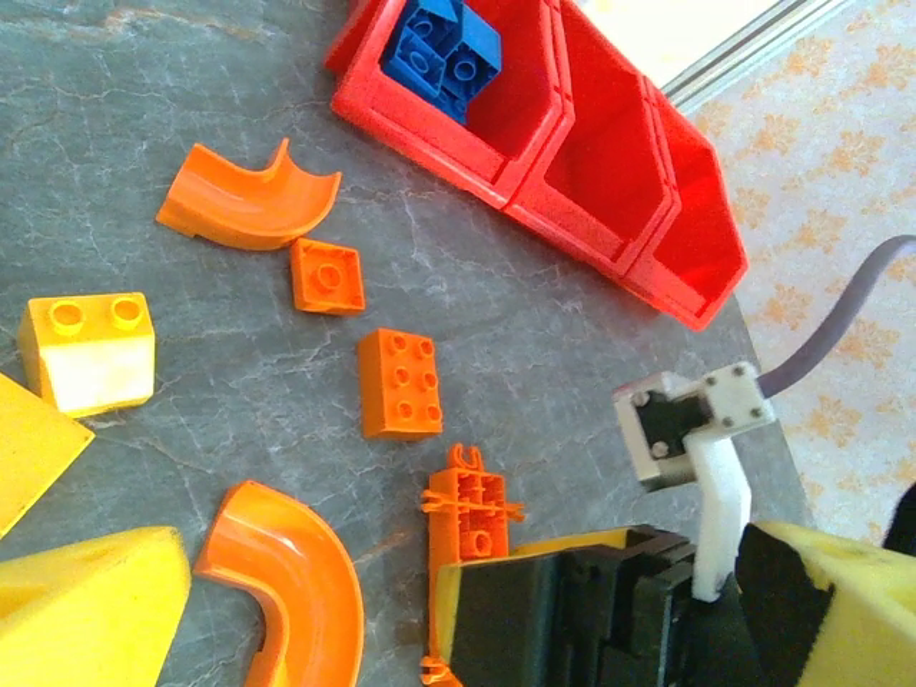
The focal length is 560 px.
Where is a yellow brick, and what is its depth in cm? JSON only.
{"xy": [39, 440], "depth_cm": 14.9}
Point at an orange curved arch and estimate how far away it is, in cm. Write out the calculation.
Location: (234, 206)
Edge pixels: (179, 173), (329, 210)
Apparent size = sqrt((329 - 179)^2 + (210 - 173)^2) = 154 px
Actual size: about 6.4 cm
Depth = focal length * actual size / apparent size = 560 * 6.4 / 154 = 23.3 cm
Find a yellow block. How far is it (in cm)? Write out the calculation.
Location: (88, 347)
Edge pixels: (84, 297), (90, 414)
Apparent size = sqrt((90 - 84)^2 + (414 - 297)^2) = 117 px
Actual size: about 3.8 cm
Depth = focal length * actual size / apparent size = 560 * 3.8 / 117 = 18.2 cm
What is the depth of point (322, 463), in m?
0.24
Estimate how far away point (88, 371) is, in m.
0.17
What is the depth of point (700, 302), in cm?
47.0
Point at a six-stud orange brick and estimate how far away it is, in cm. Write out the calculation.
Location: (398, 379)
Edge pixels: (395, 331), (404, 438)
Apparent size = sqrt((404 - 395)^2 + (438 - 331)^2) = 107 px
Actual size: about 4.9 cm
Depth = focal length * actual size / apparent size = 560 * 4.9 / 107 = 25.6 cm
